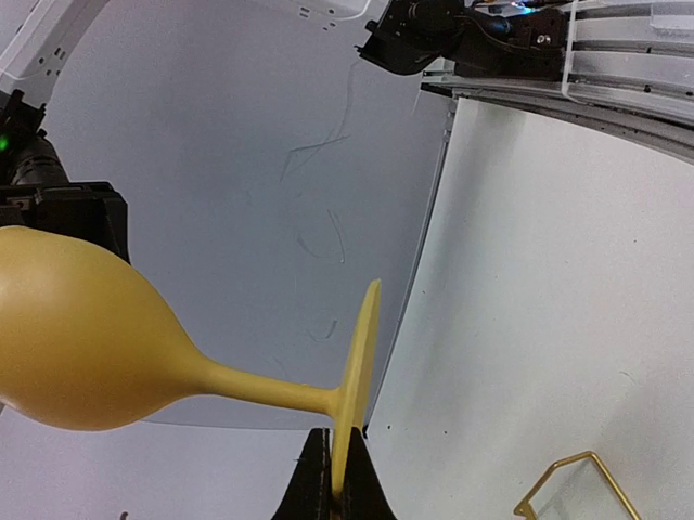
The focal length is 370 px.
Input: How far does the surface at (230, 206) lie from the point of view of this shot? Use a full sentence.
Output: The surface at (230, 206) appears at a camera distance of 555 mm.
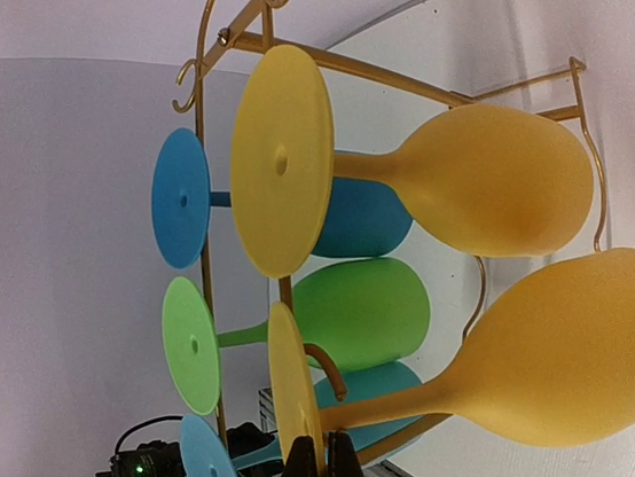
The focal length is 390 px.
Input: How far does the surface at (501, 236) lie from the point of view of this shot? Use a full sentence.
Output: The surface at (501, 236) appears at a camera distance of 160 mm.
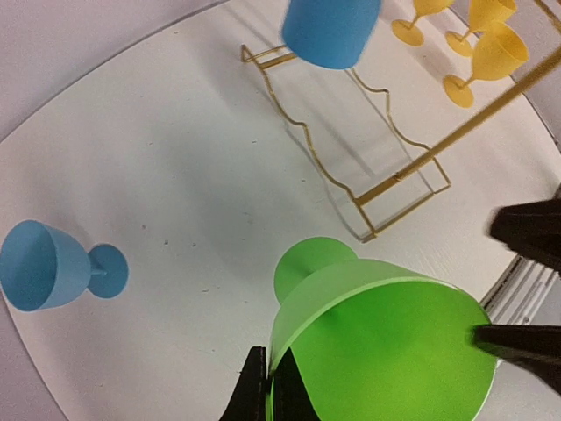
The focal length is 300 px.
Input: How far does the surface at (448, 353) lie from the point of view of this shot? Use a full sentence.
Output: The surface at (448, 353) appears at a camera distance of 99 mm.
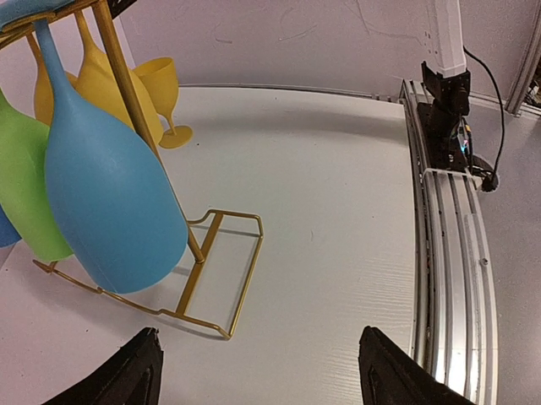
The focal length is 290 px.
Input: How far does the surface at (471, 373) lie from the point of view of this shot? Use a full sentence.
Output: The surface at (471, 373) appears at a camera distance of 228 mm.
